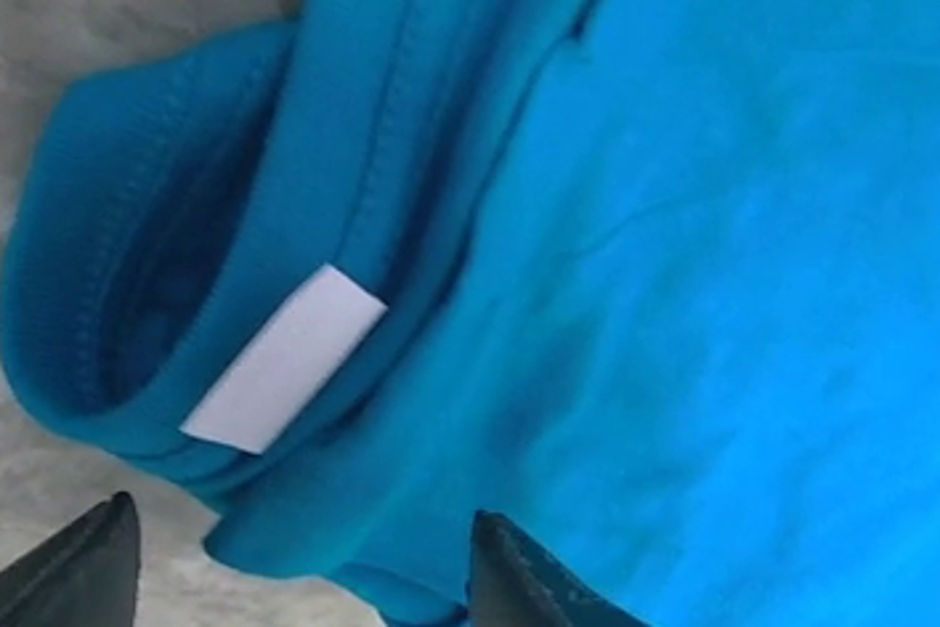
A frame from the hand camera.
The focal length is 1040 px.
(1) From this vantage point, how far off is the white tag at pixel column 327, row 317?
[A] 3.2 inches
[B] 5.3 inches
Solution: B
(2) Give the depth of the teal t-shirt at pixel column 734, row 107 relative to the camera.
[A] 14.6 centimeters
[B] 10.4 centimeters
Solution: A
